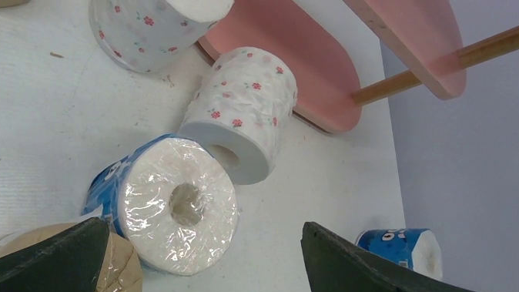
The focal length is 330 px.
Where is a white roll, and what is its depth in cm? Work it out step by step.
Pixel: (239, 108)
Opposite edges: (198, 91), (280, 132)
Size in the image = sqrt((280 - 198)^2 + (132 - 91)^2) = 92 px
Real size: about 9.7 cm
Distance = focal length * real size / size in the image = 330 * 9.7 / 92 = 34.8 cm
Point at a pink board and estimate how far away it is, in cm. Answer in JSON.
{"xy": [272, 26], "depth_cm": 49.3}
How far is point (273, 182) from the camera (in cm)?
48.7
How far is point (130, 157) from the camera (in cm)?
26.4
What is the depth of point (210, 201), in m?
0.28
